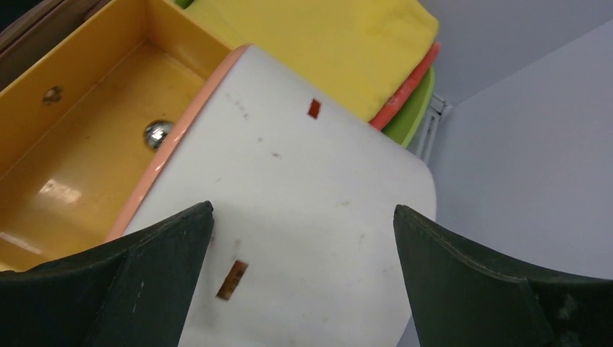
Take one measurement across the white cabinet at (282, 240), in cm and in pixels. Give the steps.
Physical span ≈ 17.5 cm
Opposite edges: (156, 153), (405, 326)
Apparent span = √((405 − 156)² + (326 − 153)²) = 303 px
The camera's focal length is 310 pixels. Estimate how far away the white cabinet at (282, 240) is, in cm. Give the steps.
Depth = focal length × physical span / apparent span = 310 × 17.5 / 303 = 17.9 cm
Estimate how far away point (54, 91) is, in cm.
23.3
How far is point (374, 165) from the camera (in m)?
0.203
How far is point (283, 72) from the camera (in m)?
0.200
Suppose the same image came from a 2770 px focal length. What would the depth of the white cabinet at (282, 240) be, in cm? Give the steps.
Depth = focal length × physical span / apparent span = 2770 × 17.5 / 303 = 160.0 cm
